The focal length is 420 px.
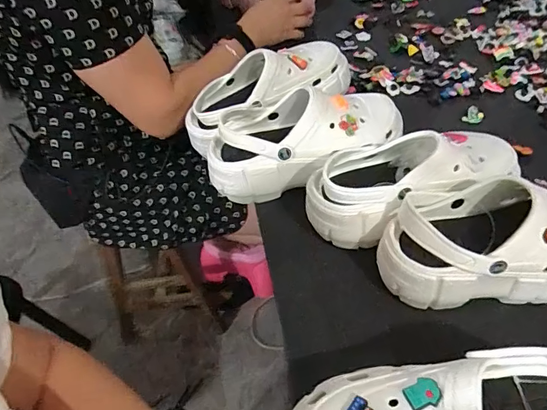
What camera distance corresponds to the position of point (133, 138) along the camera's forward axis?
78.9 centimetres

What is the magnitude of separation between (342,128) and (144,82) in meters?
0.30

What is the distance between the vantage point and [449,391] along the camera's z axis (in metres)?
0.30

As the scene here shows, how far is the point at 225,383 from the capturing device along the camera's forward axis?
1.19 meters

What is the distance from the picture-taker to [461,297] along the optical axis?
0.42 m

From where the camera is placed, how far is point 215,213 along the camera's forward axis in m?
0.84

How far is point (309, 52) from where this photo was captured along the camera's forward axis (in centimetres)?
62.9

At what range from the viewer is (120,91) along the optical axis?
616mm

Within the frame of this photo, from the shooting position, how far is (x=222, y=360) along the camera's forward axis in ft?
3.99

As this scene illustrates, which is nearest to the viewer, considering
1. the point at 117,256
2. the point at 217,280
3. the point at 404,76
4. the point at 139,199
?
the point at 404,76

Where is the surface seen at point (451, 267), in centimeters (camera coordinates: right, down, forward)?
(16.5, 5.8, 39.2)

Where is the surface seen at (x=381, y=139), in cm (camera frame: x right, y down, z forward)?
(13.6, -8.2, 53.1)

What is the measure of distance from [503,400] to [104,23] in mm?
627

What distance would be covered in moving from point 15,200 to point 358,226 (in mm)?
1590

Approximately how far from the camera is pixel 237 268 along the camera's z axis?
1263 millimetres

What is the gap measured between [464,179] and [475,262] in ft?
0.36

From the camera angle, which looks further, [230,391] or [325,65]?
[230,391]

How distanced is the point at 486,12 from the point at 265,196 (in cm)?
66.1

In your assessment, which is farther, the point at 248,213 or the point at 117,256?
the point at 117,256

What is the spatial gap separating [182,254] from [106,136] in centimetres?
60.9

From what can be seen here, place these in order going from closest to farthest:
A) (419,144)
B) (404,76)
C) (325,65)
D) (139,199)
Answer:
(419,144), (325,65), (404,76), (139,199)

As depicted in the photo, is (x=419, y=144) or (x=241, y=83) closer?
(x=419, y=144)

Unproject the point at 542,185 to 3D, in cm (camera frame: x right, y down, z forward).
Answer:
(27.3, -2.0, 42.7)
